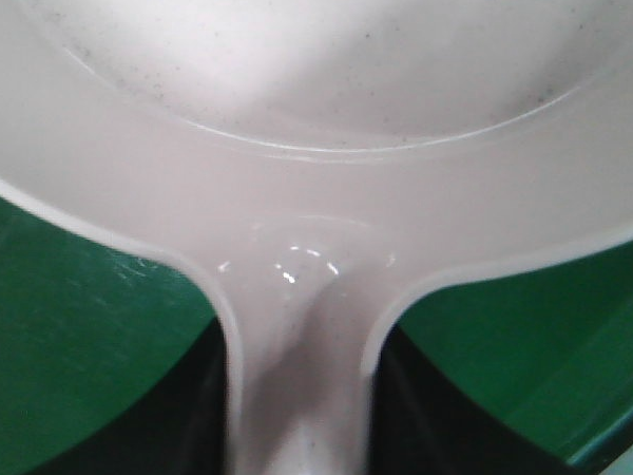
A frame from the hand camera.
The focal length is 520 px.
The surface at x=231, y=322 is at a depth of 0.097 m.
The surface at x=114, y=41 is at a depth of 0.144 m.
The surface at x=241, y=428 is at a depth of 0.074 m.
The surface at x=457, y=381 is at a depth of 0.193 m.
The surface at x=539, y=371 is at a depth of 0.193 m.
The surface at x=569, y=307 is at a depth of 0.181 m.
